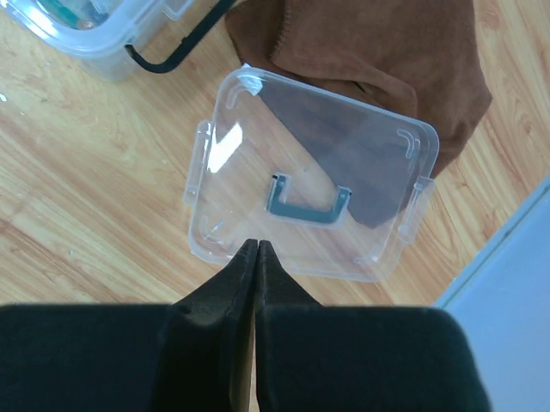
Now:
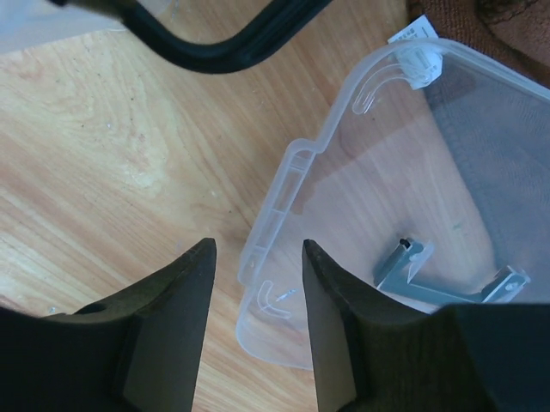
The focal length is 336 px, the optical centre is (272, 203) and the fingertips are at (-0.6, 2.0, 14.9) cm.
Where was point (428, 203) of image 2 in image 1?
[283, 156]
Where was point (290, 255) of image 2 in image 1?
[213, 196]
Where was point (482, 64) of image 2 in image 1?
[280, 79]
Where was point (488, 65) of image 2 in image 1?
[283, 79]
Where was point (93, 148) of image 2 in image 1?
[98, 141]
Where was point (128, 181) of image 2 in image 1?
[117, 158]
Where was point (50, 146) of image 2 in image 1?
[75, 142]
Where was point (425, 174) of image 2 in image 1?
[276, 140]
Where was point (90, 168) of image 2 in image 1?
[96, 153]
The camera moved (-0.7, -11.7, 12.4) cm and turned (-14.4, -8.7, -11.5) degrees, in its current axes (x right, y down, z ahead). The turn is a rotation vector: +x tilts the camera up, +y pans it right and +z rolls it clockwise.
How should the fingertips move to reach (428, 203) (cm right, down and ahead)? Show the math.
Match in image 1: (283, 156)
Lens distortion: small
Corrected for the turn = (283, 156) rotated by (14.4, 8.7, 11.5) degrees = (356, 72)
Disparity in y = 72 - 203 = -131 px
Pixels from centre = 72 - 203 = -131 px
Depth = (focal length * move down - pixels from centre * move ahead) / disparity = (336 * (-11.7) - (-131) * 12.4) / (-131) = (-3931.2 - (-1624.4)) / (-131) = -2306.8 / (-131) = 17.6 cm
Right of the camera = (x - centre x) * depth / focal length = (428 - 272) * 17.6 / 336 = 8.2 cm
Down from the camera = (y - centre y) * depth / focal length = (203 - 203) * 17.6 / 336 = 0.0 cm
From the fingertips = (right, down, depth) - fingertips = (8.2, 0.0, 17.6) - (-0.6, 2.0, 14.9) = (8.8, -2.0, 2.7) cm
Is that point where the fingertips would close? no
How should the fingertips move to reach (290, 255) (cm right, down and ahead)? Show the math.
Match in image 1: (213, 196)
Lens distortion: small
Corrected for the turn = (213, 196) rotated by (14.4, 8.7, 11.5) degrees = (274, 103)
Disparity in y = 103 - 255 = -152 px
Pixels from centre = 103 - 203 = -100 px
Depth = (focal length * move down - pixels from centre * move ahead) / disparity = (336 * (-11.7) - (-100) * 12.4) / (-152) = (-3931.2 - (-1240)) / (-152) = -2691.2 / (-152) = 17.7 cm
Right of the camera = (x - centre x) * depth / focal length = (290 - 272) * 17.7 / 336 = 0.9 cm
Down from the camera = (y - centre y) * depth / focal length = (255 - 203) * 17.7 / 336 = 2.7 cm
From the fingertips = (right, down, depth) - fingertips = (0.9, 2.7, 17.7) - (-0.6, 2.0, 14.9) = (1.5, 0.7, 2.8) cm
Is that point where the fingertips would close? no
